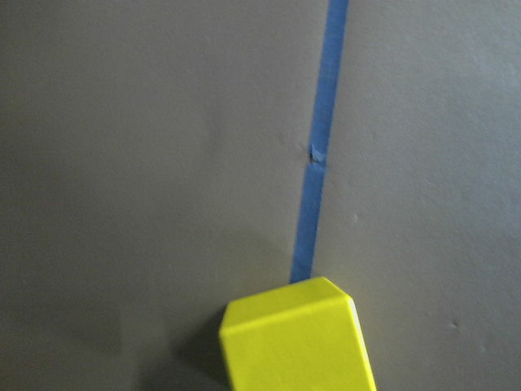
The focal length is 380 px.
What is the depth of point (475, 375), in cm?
18.0
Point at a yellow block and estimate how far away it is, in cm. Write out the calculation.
Pixel: (291, 337)
Opposite edges: (227, 364), (360, 330)
Span in the image = √((360 - 227)² + (364 - 330)²) = 137 px
Real span ≈ 4.8 cm
Depth = focal length · real span / span in the image = 380 · 4.8 / 137 = 13.3 cm
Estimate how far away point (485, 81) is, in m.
0.190
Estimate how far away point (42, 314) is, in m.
0.176
